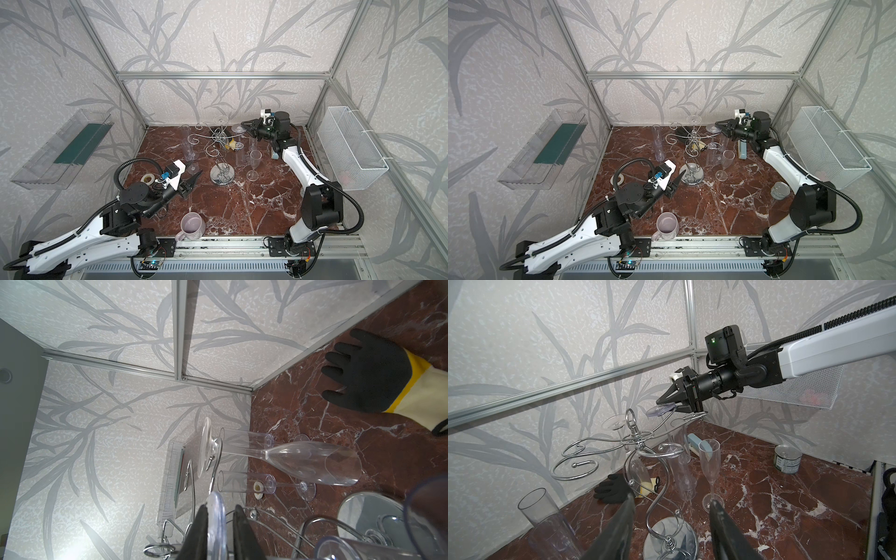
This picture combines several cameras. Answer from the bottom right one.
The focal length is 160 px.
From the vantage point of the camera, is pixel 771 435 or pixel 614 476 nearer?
pixel 614 476

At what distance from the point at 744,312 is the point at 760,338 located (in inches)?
4.82

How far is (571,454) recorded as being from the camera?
58.5cm

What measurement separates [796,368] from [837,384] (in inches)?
12.46

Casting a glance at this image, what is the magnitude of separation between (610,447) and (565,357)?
14.54 inches

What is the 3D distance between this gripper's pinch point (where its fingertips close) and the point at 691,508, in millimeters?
456

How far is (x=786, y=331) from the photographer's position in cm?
56.7

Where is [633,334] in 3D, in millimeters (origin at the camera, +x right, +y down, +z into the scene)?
(-161, -336, 664)

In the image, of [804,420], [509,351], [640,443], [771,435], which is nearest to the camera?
[640,443]

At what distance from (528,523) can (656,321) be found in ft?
2.958

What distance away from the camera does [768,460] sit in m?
0.601

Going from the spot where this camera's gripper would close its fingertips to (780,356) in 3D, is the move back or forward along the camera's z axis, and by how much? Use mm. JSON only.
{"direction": "forward", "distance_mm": 182}

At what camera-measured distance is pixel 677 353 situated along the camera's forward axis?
804 millimetres

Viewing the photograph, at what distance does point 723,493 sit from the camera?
1.701ft

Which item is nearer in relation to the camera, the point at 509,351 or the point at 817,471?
the point at 509,351

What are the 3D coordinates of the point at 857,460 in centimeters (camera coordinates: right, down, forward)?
(65.5, 13.3, 55.1)

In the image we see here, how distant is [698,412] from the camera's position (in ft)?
1.267

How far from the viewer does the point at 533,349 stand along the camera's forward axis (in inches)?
18.83

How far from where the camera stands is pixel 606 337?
1.972 ft

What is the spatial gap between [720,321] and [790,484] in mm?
680

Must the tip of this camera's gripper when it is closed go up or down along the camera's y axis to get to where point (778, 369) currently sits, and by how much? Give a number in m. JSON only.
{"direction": "up", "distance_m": 0.136}

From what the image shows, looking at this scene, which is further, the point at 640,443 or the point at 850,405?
the point at 850,405

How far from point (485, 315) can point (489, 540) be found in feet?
2.073

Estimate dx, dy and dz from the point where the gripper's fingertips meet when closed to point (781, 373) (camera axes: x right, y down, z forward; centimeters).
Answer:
(20.1, -13.0, 19.1)

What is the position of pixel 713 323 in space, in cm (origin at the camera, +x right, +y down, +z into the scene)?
(20.2, -43.4, 75.9)

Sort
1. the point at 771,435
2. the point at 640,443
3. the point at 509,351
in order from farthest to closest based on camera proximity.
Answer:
the point at 771,435, the point at 509,351, the point at 640,443

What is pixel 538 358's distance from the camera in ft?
1.610
